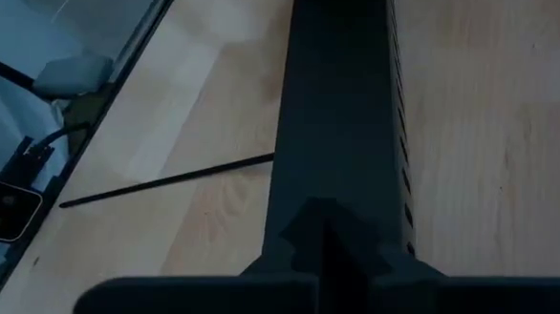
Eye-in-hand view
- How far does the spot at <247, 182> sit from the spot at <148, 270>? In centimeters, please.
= 9
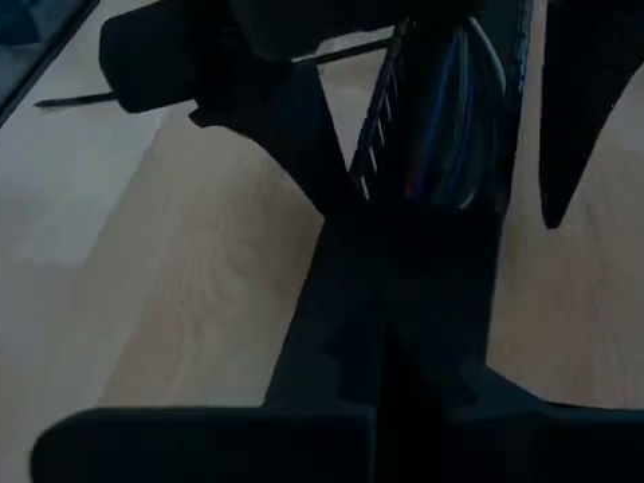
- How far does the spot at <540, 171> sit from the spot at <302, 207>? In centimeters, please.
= 10
